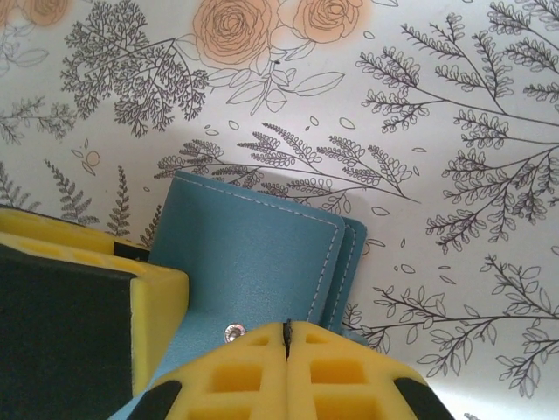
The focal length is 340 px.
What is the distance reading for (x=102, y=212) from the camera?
0.16 metres

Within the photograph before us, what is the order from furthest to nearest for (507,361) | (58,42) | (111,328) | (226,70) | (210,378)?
1. (58,42)
2. (226,70)
3. (507,361)
4. (111,328)
5. (210,378)

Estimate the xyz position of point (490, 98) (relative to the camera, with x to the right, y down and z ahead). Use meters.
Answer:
(0.077, -0.041, 0.124)

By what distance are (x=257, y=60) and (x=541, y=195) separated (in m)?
0.12

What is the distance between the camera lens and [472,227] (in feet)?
0.40

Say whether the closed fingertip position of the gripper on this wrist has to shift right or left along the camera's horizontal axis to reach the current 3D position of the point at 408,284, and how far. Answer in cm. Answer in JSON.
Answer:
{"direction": "right", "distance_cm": 4.6}

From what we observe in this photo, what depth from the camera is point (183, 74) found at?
15.4cm

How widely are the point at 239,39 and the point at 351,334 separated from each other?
0.13 meters

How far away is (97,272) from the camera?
8.5cm

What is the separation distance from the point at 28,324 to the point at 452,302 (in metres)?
0.13

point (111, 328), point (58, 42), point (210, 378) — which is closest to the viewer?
point (210, 378)

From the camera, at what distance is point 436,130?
128mm

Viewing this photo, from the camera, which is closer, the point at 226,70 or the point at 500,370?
the point at 500,370

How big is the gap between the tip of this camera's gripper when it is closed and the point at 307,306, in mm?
27

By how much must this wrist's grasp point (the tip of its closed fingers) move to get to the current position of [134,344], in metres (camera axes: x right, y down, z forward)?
(-0.042, 0.002, 0.000)

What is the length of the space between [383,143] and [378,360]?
3.41 inches

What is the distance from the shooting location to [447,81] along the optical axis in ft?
0.42

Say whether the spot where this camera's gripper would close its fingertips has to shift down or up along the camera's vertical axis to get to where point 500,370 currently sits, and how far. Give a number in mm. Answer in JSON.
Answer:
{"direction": "down", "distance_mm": 20}

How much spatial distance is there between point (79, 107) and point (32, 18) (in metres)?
0.06

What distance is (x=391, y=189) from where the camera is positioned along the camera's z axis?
0.426 ft

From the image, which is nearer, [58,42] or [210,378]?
[210,378]

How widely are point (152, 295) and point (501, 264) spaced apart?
0.385ft

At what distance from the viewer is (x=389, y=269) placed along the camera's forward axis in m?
0.13

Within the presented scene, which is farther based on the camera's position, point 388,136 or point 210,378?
point 388,136

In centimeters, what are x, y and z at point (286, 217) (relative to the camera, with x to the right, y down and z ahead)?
(0.1, 0.3, 12.3)

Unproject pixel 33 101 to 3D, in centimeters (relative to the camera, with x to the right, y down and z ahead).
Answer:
(-12.7, -5.5, 17.2)

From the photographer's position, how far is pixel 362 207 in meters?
0.13
